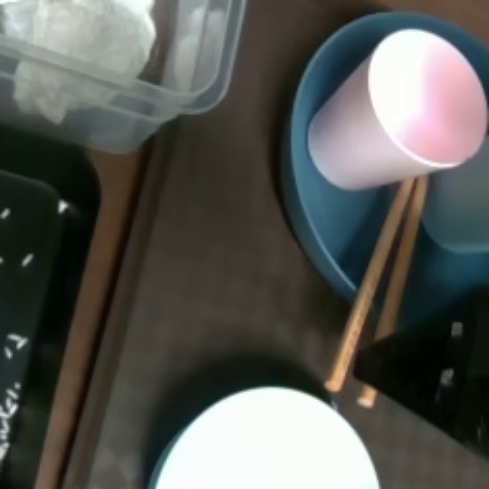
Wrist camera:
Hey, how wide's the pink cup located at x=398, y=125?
9.7cm
